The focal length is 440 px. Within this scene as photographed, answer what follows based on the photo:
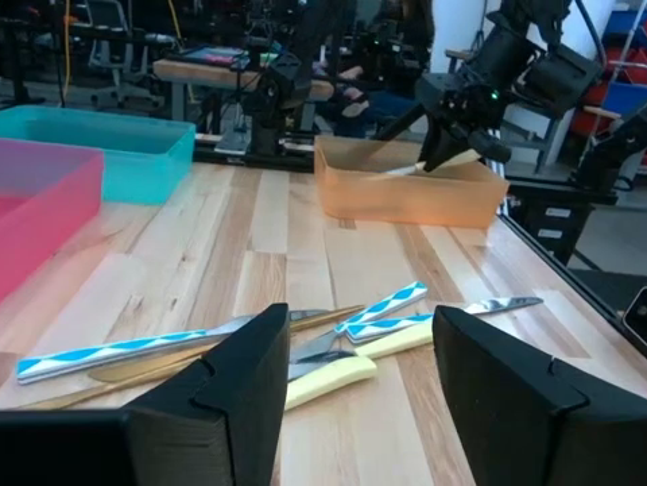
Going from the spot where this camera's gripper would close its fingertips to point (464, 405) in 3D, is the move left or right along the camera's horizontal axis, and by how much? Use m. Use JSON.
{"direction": "right", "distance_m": 0.019}

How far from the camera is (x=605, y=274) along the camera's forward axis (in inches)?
97.02

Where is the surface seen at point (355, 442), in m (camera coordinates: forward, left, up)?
(0.260, -0.019, -0.119)

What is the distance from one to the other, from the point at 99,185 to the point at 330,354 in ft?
1.111

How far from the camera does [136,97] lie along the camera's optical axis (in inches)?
147.44

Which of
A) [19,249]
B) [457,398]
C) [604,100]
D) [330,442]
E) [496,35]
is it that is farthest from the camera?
[604,100]

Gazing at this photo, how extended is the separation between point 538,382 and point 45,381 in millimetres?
297

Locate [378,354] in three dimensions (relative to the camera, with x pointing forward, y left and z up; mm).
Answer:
(329, -41, -84)

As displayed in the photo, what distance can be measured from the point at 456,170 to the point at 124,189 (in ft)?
1.603

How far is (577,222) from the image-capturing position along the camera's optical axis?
79.0cm

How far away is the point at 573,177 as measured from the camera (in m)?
0.809

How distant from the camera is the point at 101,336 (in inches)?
12.29

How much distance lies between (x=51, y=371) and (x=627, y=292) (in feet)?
8.864

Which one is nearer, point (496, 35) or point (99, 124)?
point (496, 35)

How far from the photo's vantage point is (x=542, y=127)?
365.9 centimetres

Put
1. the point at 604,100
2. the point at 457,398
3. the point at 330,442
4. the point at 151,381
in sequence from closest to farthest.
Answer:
the point at 457,398
the point at 330,442
the point at 151,381
the point at 604,100

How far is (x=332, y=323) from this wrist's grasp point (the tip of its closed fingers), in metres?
0.256

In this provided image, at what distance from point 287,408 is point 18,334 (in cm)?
19.8

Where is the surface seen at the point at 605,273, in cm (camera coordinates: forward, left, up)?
(249.2, -162.2, -17.5)

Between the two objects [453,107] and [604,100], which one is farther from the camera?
[604,100]

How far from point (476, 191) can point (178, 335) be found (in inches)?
16.38

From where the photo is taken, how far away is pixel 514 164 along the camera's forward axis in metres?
3.770

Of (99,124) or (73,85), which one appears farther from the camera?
(73,85)

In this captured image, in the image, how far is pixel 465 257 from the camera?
1.677ft

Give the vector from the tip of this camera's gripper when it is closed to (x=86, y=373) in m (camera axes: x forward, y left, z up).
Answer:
(0.168, 0.162, -0.064)

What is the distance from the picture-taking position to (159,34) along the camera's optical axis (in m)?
3.603

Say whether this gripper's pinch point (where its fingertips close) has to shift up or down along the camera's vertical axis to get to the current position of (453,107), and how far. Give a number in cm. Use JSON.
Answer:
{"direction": "up", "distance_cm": 19.2}
